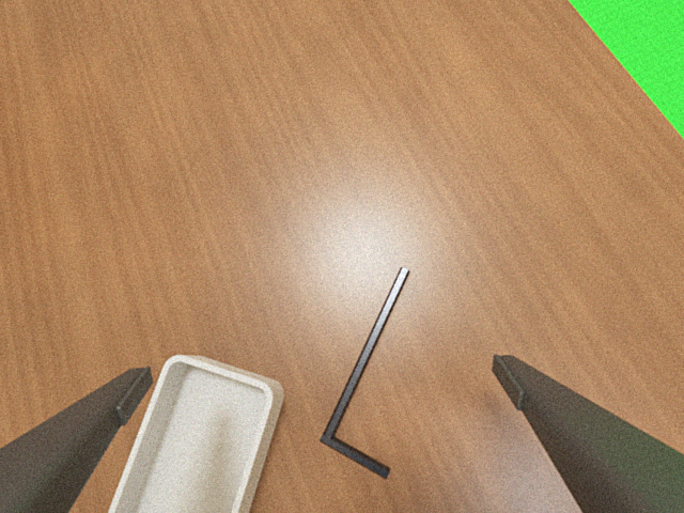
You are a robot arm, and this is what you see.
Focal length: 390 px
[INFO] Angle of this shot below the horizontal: 73 deg
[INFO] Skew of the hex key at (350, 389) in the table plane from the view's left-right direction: 64 deg
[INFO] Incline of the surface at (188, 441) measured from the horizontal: 0 deg
